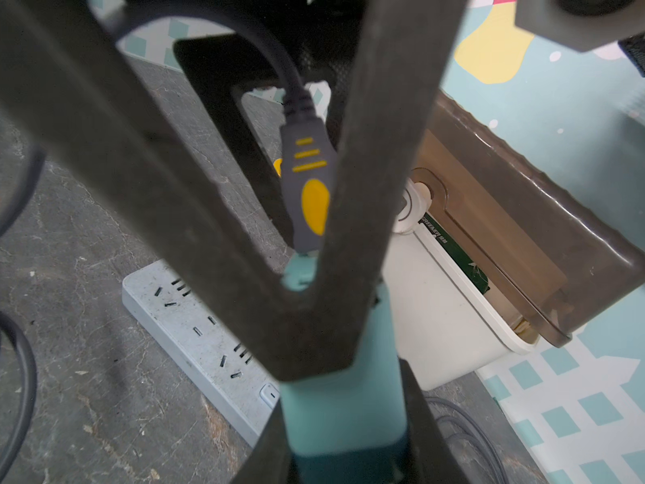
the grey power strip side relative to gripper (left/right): left
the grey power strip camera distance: 7.8 inches
